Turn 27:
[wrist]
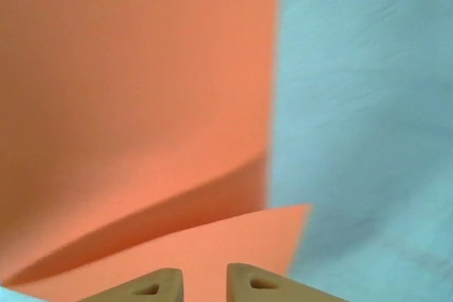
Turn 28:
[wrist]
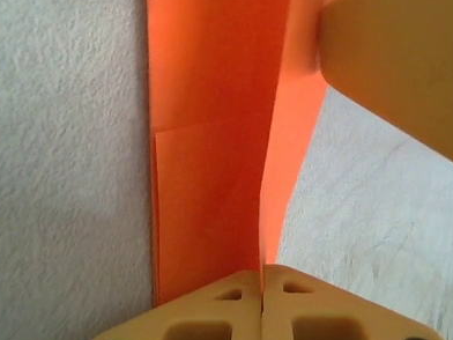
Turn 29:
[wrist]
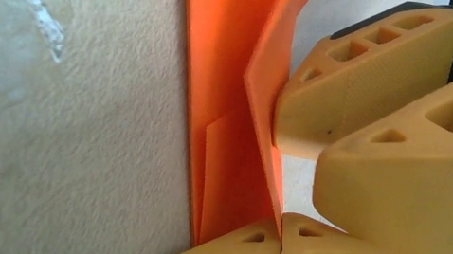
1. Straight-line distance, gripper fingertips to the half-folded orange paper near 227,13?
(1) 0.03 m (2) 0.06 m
2
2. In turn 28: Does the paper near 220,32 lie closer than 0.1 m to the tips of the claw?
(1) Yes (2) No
1
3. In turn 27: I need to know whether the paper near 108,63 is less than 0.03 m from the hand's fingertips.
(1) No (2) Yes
1
